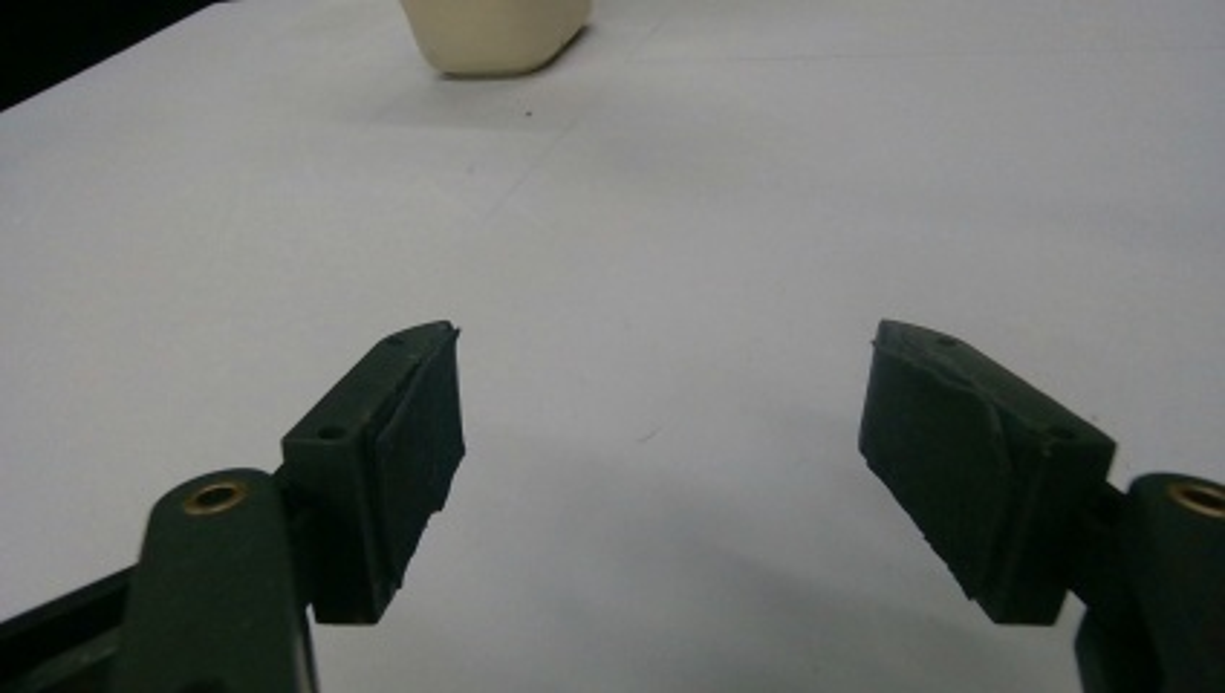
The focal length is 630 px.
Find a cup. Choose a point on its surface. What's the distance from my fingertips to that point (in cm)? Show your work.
Where the fingertips would meet: pixel (660, 394), depth ≈ 11.2 cm
Cup: pixel (492, 33), depth ≈ 30.4 cm
Forward = object depth - fingertip depth = 30.4 - 11.2 = 19.2 cm
Right of the fingertips ≈ -6.6 cm
Down from the fingertips ≈ -16.2 cm
Straight-line distance = √(forward² + right² + down²) = √(19.2² + (-6.6)² + (-16.2)²) = 26.0 cm
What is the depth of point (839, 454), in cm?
13.9
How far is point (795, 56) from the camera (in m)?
0.278
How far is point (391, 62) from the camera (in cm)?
38.2
